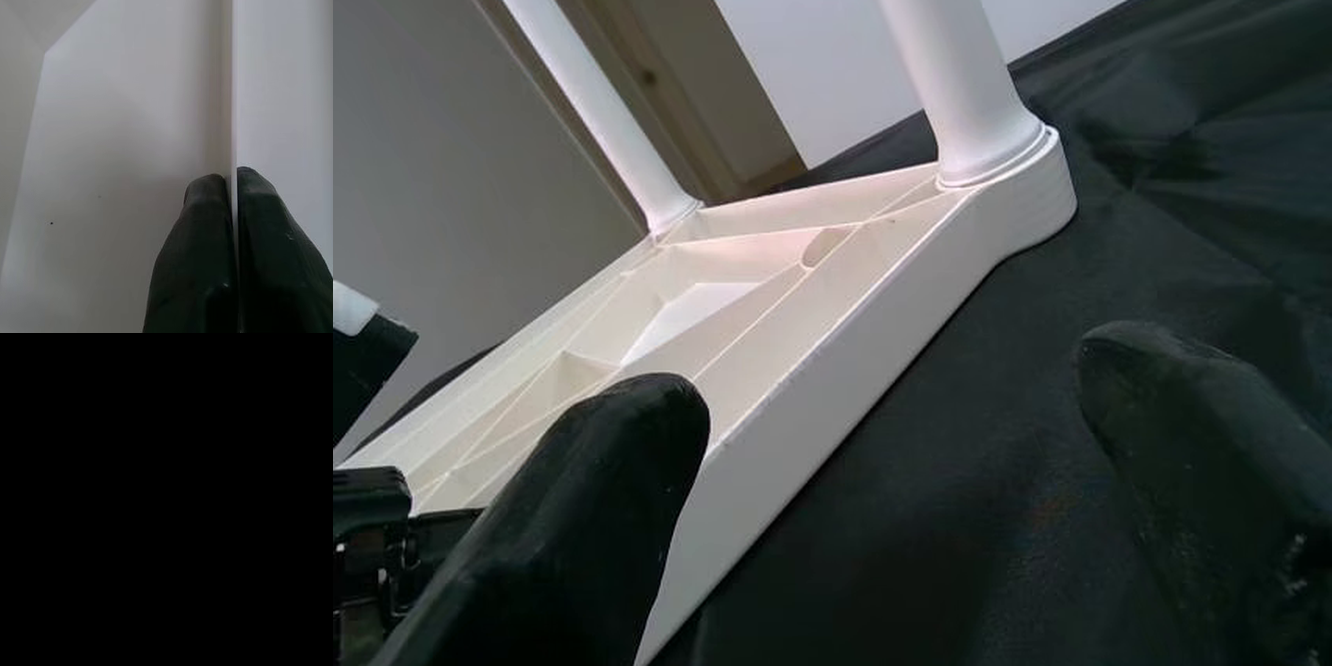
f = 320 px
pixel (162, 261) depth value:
6 centimetres
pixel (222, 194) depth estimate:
7 centimetres
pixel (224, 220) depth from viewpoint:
7 centimetres
